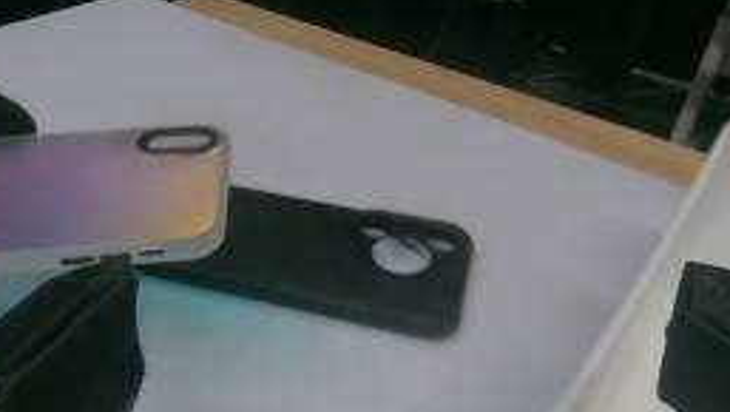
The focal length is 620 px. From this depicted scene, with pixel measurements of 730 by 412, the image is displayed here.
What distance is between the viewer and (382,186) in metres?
0.374

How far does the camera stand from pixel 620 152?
1.518ft

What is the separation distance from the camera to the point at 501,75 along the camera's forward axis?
1970 millimetres

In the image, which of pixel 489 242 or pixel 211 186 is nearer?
pixel 211 186

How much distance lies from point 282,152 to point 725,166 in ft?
0.812

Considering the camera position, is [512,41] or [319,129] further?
[512,41]

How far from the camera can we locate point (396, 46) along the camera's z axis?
1.641m

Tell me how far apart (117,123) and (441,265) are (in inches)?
9.97

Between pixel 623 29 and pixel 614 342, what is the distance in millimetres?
1700

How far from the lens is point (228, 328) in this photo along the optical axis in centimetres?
27.2

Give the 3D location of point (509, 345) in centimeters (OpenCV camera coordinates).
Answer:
(6.4, 6.2, 27.3)

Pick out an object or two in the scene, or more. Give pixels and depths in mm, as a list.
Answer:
- raised case (49, 186): 224 mm
- black case (305, 259): 298 mm

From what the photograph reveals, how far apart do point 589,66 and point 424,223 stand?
66.71 inches

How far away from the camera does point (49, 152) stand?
239 millimetres

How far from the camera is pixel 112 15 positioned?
592 mm

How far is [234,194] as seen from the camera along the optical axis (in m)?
0.340

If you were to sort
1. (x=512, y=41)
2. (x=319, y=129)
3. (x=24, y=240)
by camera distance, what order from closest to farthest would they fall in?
(x=24, y=240)
(x=319, y=129)
(x=512, y=41)

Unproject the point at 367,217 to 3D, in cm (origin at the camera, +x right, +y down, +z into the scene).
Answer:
(0.1, 0.6, 32.6)
